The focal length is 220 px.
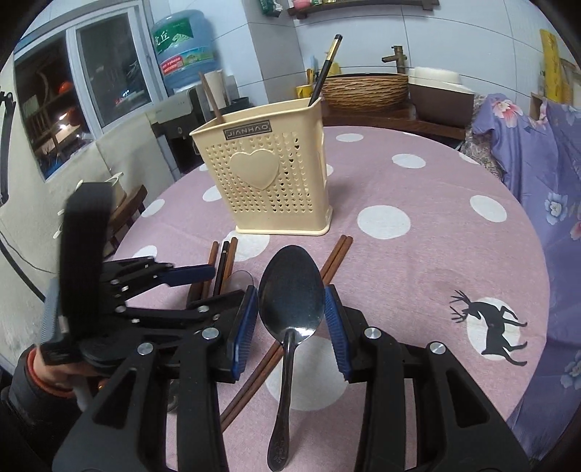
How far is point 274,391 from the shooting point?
0.150 m

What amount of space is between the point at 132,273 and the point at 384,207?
31.0cm

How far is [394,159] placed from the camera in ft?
1.287

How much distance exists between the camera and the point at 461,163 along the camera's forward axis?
34.6cm

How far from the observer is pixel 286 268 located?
0.122 metres

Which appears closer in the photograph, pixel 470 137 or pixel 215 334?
pixel 215 334

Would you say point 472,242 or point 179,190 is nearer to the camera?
point 472,242

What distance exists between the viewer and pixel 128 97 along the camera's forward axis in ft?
2.443

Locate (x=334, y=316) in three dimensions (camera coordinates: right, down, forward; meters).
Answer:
(0.020, 0.037, 0.095)

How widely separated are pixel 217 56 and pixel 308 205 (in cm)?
105.0

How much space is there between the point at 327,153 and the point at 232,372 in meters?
0.468

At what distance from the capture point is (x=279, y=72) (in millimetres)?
866

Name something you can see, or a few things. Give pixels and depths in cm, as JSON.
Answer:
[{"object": "black chopstick", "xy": [324, 70], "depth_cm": 19.7}, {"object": "cream perforated utensil holder", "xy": [270, 185], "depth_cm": 24.3}, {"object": "steel spoon", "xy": [290, 290], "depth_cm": 11.6}]

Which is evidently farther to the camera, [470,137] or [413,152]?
[470,137]

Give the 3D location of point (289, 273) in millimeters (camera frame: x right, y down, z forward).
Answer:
(-1, 21, 120)

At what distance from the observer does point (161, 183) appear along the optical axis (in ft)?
3.320

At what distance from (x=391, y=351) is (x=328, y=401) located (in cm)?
11.5

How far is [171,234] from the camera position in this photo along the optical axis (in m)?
0.356
